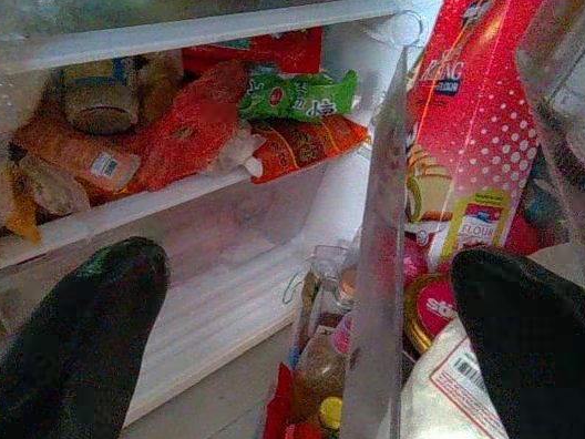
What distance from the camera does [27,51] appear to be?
30.9cm

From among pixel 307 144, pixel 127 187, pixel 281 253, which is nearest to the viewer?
pixel 127 187

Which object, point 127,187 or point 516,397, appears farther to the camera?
point 127,187

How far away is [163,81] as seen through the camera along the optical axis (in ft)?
1.71

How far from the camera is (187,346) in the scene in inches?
28.98

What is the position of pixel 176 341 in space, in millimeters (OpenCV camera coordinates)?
(-193, 205, 735)

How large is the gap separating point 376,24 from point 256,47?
18.2cm

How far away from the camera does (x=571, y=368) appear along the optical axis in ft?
0.23

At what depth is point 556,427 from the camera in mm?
75

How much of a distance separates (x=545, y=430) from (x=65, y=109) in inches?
20.30

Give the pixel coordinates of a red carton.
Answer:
(482,129)

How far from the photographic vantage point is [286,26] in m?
0.47

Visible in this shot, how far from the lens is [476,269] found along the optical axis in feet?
0.31

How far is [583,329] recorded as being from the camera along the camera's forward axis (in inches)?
2.72

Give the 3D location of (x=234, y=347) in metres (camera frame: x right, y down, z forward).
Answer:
(-0.101, 0.223, 0.773)

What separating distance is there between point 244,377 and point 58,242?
0.45 m

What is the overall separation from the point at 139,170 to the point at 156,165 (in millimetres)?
22

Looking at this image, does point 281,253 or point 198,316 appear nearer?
point 198,316
